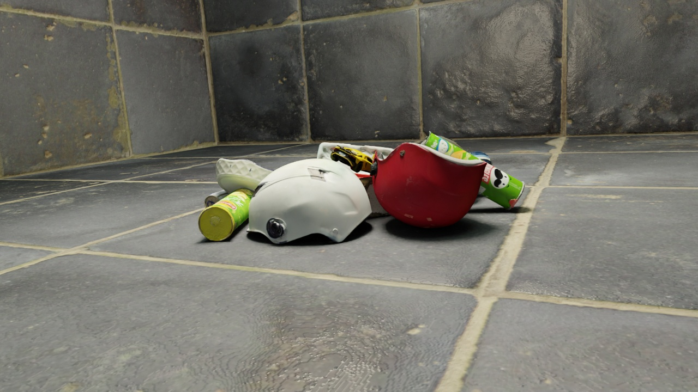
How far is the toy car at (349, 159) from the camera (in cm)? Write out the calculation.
Edge pixels: (332, 149), (371, 168)
Physical span across the line of sight: about 9.4 cm
Apparent span = sqrt((371 - 332)^2 + (168 - 149)^2) = 43 px
Focal length: about 500 px
Depth = focal length * physical span / apparent span = 500 * 9.4 / 43 = 109.3 cm
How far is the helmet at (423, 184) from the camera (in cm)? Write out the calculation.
Edge pixels: (373, 175), (474, 202)
Physical span across the line of sight: about 20.7 cm
Apparent span = sqrt((474 - 373)^2 + (202 - 175)^2) = 105 px
Depth = focal length * physical span / apparent span = 500 * 20.7 / 105 = 98.6 cm
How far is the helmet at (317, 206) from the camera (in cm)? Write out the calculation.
Edge pixels: (248, 206), (371, 206)
Physical span across the line of sight: about 24.8 cm
Apparent span = 371 - 248 = 123 px
Depth = focal length * physical span / apparent span = 500 * 24.8 / 123 = 100.8 cm
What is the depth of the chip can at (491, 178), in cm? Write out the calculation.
Edge pixels: (428, 135), (517, 201)
Physical span across the line of sight: about 24.4 cm
Apparent span = sqrt((517 - 428)^2 + (201 - 135)^2) = 111 px
Depth = focal length * physical span / apparent span = 500 * 24.4 / 111 = 109.9 cm
